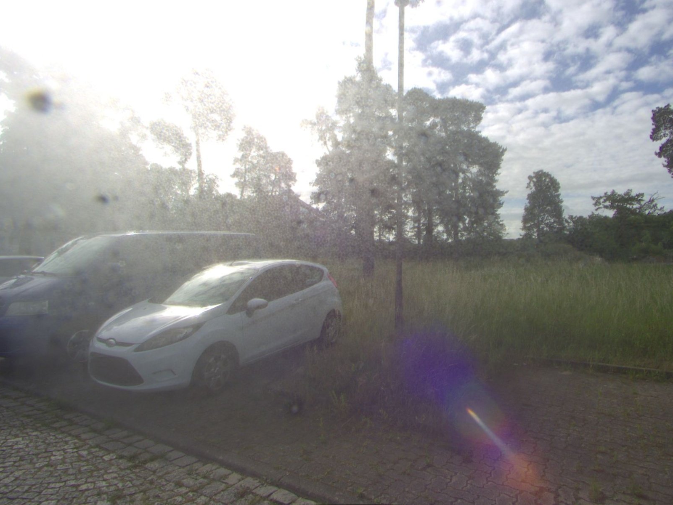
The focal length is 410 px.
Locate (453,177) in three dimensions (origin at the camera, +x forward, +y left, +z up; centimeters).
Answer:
(5519, -1582, 973)

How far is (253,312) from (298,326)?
1.04 m

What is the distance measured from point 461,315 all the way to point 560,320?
2358 mm

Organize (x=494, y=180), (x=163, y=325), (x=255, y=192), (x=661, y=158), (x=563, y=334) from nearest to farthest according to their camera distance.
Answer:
1. (x=163, y=325)
2. (x=563, y=334)
3. (x=661, y=158)
4. (x=494, y=180)
5. (x=255, y=192)

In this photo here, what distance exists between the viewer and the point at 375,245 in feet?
59.0

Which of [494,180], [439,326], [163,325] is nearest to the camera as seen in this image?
[163,325]

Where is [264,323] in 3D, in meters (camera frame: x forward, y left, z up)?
(5.43, 0.93, -0.89)

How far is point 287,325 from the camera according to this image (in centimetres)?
582

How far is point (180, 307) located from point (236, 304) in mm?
647

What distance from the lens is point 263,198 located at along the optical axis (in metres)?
70.0

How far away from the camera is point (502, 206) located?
4674 centimetres

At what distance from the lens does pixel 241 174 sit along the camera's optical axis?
222 feet

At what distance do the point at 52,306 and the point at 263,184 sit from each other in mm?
62849

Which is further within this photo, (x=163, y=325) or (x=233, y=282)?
(x=233, y=282)

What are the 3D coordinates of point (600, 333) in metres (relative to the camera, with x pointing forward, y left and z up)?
(6.12, -4.05, -1.20)

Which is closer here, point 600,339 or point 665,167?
point 600,339

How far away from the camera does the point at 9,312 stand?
5582mm

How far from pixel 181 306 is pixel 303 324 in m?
1.83

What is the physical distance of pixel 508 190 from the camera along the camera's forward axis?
147ft

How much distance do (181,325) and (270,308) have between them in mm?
1262

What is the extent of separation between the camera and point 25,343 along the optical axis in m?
5.45

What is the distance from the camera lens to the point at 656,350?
5598 mm

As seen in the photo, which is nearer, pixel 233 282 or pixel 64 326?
pixel 64 326
